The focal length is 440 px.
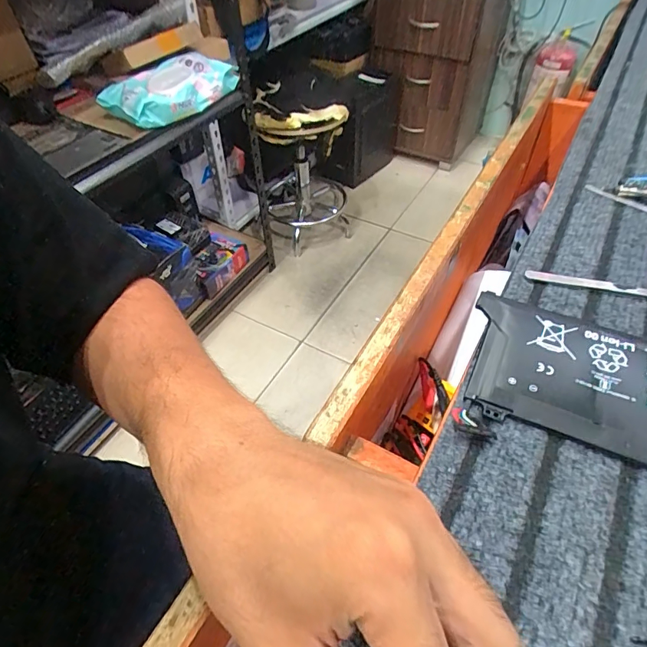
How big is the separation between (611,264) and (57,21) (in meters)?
1.252

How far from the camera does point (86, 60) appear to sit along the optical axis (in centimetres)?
96.4

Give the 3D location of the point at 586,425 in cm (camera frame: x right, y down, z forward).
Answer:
(14.2, 5.6, 23.7)

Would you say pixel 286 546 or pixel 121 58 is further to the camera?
pixel 121 58

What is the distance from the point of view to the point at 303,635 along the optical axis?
133mm

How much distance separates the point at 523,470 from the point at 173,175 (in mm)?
1400

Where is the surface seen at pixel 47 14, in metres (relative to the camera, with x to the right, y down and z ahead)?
(-0.618, -0.694, 0.980)

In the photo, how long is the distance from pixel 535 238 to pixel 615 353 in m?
0.122

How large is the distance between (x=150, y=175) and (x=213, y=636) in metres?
1.408

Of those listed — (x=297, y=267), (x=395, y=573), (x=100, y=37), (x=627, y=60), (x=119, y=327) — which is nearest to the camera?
(x=395, y=573)

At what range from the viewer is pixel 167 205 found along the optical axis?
4.647ft

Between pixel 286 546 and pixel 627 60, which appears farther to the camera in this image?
pixel 627 60

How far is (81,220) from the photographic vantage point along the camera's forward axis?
283mm

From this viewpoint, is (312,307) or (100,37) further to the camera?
(312,307)

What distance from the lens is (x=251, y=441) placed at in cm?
17.0

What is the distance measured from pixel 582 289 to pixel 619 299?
0.077ft

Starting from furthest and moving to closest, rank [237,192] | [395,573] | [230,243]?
1. [237,192]
2. [230,243]
3. [395,573]

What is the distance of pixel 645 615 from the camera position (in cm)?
18.4

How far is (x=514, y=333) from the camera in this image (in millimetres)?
280

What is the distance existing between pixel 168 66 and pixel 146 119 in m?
0.177

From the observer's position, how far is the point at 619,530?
20.7cm

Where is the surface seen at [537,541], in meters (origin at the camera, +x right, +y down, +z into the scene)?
(0.100, 0.102, 0.205)

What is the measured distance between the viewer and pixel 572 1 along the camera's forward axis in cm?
136.5
